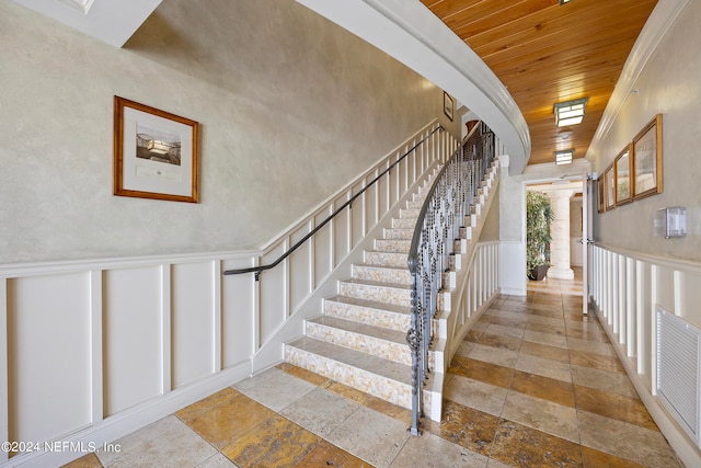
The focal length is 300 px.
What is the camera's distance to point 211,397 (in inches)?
81.8

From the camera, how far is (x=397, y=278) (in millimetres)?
3086

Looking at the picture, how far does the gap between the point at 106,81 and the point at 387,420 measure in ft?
8.28

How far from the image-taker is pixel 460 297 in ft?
9.07

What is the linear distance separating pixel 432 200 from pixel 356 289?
1.20 meters

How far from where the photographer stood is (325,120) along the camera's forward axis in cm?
314

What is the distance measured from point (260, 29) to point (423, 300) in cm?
254

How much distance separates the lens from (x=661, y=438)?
1619 mm

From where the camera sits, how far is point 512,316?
3.99 m

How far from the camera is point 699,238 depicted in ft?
4.58

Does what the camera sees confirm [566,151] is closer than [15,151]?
No

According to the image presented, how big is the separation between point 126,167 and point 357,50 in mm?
3054

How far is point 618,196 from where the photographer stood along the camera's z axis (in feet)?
9.45

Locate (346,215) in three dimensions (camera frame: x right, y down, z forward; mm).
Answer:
(-43, -211, 3373)

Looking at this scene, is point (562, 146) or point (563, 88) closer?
point (563, 88)

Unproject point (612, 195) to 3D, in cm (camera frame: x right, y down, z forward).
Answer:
(277, -40, 314)

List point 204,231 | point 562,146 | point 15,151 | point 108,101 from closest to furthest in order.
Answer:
point 15,151
point 108,101
point 204,231
point 562,146

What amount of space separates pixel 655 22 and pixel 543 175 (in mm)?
3735

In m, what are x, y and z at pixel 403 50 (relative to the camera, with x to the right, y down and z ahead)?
(0.31, -1.07, 1.73)

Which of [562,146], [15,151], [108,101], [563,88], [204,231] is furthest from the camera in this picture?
[562,146]

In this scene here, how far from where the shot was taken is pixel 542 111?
3092mm

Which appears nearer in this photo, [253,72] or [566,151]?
[253,72]

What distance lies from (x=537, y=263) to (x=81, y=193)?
25.4 ft
